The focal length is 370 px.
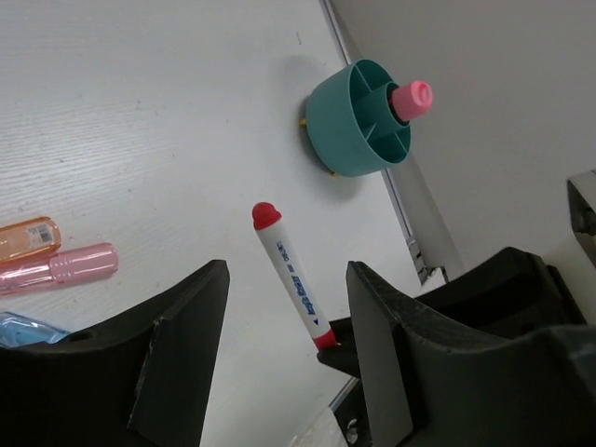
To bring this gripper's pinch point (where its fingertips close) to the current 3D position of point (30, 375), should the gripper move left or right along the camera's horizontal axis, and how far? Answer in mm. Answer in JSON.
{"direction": "left", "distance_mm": 29}

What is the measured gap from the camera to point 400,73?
0.647 metres

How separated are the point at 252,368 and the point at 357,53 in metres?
0.577

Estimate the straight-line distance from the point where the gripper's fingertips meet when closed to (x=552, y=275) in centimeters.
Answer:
14.3

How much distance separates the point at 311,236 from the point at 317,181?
8.2 centimetres

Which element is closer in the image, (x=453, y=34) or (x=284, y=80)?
(x=284, y=80)

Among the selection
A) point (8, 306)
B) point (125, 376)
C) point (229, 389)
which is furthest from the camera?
point (229, 389)

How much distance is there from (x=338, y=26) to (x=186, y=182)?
0.471m

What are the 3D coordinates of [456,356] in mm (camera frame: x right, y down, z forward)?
(20, 17, 47)

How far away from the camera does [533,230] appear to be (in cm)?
62.3

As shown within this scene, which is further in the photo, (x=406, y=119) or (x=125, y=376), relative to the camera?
(x=406, y=119)

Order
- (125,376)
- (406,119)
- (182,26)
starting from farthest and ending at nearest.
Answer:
1. (406,119)
2. (182,26)
3. (125,376)

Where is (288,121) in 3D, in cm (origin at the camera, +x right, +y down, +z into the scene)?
(-1.7, -14.6, 49.5)

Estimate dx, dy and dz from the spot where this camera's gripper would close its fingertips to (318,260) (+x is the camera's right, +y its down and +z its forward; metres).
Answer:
(0.029, 0.026, 0.342)

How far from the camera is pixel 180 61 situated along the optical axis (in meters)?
0.391

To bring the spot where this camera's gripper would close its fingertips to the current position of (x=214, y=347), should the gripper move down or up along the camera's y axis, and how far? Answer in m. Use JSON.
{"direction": "down", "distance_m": 0.027}

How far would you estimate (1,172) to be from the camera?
0.875 ft

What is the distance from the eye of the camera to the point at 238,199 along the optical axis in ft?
1.363

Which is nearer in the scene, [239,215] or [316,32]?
[239,215]

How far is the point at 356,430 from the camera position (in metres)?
0.477

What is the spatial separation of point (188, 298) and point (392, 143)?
465 millimetres

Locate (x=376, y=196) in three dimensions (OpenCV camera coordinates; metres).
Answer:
(0.129, -0.054, 0.619)

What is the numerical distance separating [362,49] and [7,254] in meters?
0.630

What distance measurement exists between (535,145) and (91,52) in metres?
0.617

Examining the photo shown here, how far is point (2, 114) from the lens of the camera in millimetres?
273

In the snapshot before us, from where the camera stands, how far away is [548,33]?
1.700ft

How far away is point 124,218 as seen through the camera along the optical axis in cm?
32.3
